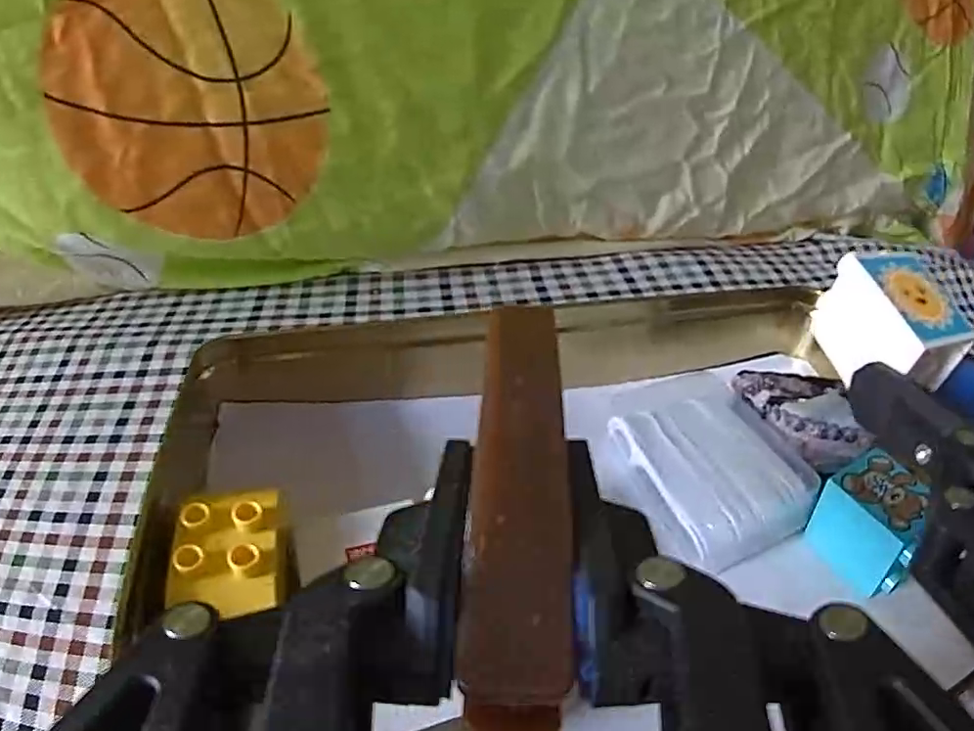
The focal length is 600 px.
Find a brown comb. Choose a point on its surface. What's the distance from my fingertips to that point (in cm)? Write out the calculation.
Where the fingertips would meet: at (514, 464), depth ~ 13.1 cm
Brown comb: at (516, 472), depth ~ 9.8 cm
Forward = object depth - fingertip depth = 9.8 - 13.1 = -3.3 cm
Right of the fingertips ~ 0.1 cm
Down from the fingertips ~ -0.7 cm
Straight-line distance = sqrt(forward**2 + right**2 + down**2) = sqrt((-3.3)**2 + 0.1**2 + (-0.7)**2) = 3.4 cm
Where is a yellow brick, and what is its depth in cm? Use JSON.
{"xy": [231, 545], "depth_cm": 14.0}
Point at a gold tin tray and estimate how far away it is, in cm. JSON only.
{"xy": [201, 384], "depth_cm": 20.5}
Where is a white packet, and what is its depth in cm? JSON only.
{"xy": [705, 481], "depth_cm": 20.0}
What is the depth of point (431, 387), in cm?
24.8
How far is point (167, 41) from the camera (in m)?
0.233
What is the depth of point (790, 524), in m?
0.190
